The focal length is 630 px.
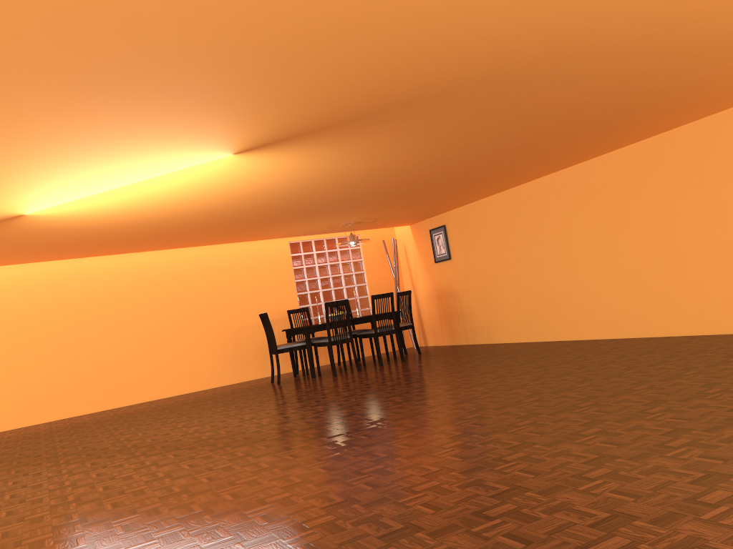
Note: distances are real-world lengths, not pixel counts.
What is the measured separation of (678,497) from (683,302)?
13.1ft

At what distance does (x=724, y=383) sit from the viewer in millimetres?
3212

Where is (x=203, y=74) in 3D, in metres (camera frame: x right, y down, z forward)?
(-0.66, -0.81, 2.58)

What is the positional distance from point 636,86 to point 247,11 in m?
2.61

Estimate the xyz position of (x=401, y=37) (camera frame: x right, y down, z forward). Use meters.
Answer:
(0.14, -0.95, 2.53)

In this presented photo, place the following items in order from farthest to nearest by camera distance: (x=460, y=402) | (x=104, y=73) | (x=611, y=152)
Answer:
1. (x=611, y=152)
2. (x=460, y=402)
3. (x=104, y=73)

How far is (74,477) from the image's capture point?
3567mm

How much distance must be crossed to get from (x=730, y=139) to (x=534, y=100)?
209 centimetres

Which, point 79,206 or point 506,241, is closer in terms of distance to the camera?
point 79,206

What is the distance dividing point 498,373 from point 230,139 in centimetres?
274

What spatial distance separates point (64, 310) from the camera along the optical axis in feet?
23.5

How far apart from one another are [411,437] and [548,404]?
0.81 meters

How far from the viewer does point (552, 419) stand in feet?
9.94

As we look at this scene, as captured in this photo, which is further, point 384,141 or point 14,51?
point 384,141

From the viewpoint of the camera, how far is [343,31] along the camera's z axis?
2.39 metres

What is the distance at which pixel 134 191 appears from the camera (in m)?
4.33

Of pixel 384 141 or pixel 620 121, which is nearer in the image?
pixel 384 141

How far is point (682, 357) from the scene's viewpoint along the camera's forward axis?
4241 mm

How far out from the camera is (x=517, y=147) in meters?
4.95

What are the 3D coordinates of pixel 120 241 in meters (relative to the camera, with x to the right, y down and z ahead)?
(-2.44, -0.32, 6.31)

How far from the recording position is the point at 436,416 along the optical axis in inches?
142

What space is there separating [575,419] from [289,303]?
230 inches

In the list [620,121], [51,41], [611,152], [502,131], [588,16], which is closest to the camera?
[51,41]
